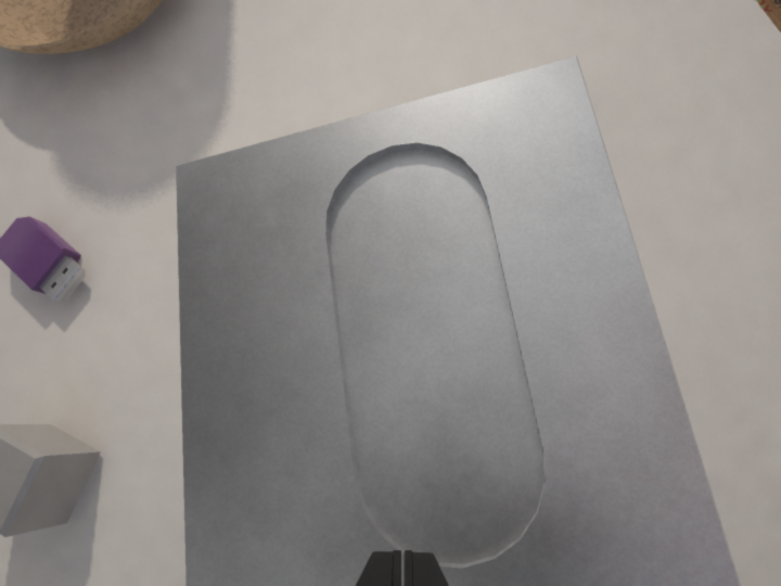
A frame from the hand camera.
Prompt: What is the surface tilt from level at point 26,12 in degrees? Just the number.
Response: 41

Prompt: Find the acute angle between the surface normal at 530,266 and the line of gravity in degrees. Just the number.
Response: 0

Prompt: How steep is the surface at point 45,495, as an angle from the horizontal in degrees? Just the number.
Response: 90

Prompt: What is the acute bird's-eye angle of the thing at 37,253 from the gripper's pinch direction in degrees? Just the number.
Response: 36

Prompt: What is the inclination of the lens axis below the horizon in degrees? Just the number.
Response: 71

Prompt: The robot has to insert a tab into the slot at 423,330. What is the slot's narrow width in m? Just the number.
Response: 0.05

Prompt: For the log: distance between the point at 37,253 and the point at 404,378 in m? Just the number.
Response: 0.14

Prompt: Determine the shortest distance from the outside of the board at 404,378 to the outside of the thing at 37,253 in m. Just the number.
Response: 0.04

